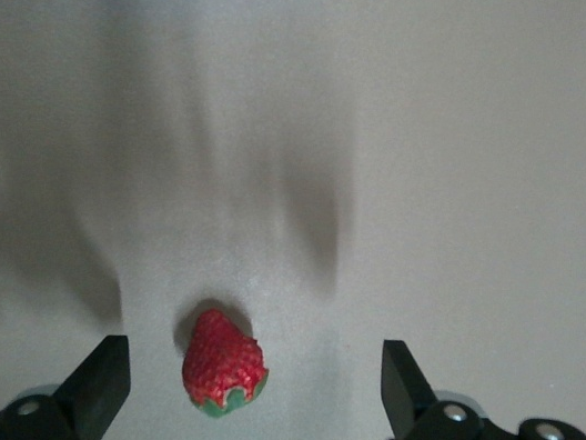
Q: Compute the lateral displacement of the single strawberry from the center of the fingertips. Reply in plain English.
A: The side offset from the fingertips to the single strawberry works out to 0.4 in to the left.
